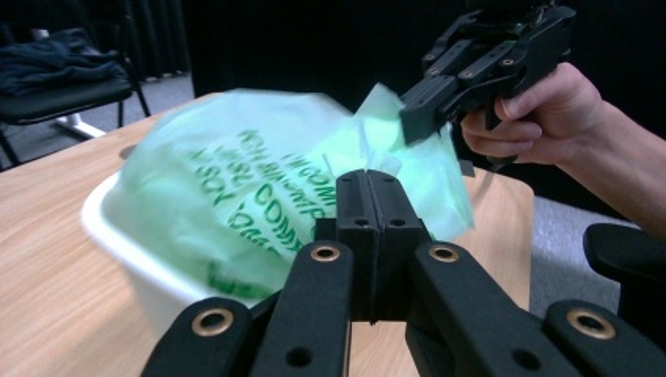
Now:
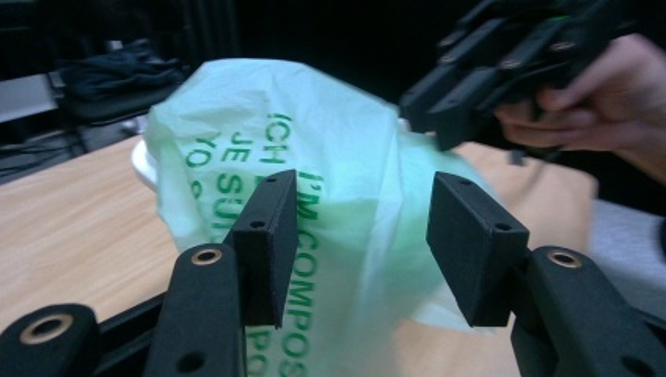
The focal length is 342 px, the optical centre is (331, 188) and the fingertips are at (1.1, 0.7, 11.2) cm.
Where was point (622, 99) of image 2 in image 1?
[562, 117]
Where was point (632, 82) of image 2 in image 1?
[569, 102]
